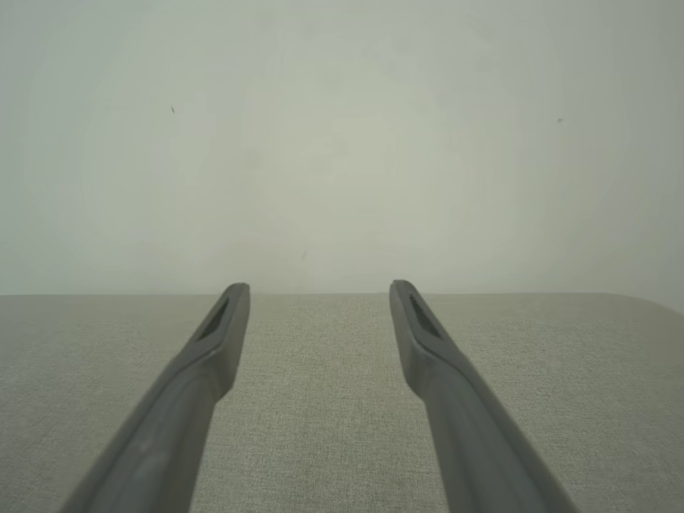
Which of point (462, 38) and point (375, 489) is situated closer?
point (375, 489)

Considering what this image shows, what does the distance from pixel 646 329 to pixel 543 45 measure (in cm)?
38.4

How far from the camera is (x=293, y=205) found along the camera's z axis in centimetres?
58.8

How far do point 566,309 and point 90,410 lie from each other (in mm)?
483

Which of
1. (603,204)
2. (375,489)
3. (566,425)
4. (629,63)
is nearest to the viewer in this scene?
(375,489)

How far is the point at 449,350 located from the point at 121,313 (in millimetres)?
455

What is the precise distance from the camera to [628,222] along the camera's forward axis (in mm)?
544

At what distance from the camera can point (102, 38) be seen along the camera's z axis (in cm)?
53.3

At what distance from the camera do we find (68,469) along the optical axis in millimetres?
214

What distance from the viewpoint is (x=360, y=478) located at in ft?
0.67

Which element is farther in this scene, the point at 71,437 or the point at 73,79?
the point at 73,79

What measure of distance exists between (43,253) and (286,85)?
575mm

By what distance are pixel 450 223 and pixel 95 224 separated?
24.95 inches

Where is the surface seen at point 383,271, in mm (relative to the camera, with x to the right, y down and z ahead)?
(75, 26, 610)

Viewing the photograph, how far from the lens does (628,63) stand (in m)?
0.48

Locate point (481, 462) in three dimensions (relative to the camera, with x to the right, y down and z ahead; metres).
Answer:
(0.024, 0.036, 0.058)

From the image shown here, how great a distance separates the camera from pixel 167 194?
60.1 centimetres

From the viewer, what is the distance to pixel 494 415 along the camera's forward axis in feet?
0.21

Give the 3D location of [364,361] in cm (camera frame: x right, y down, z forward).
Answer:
(2.1, 9.5, 30.9)

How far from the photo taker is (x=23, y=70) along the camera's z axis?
55.6cm

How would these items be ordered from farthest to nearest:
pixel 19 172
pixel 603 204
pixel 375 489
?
pixel 19 172 > pixel 603 204 > pixel 375 489

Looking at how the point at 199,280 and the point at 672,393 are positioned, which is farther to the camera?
the point at 199,280

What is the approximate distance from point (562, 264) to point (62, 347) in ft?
2.30
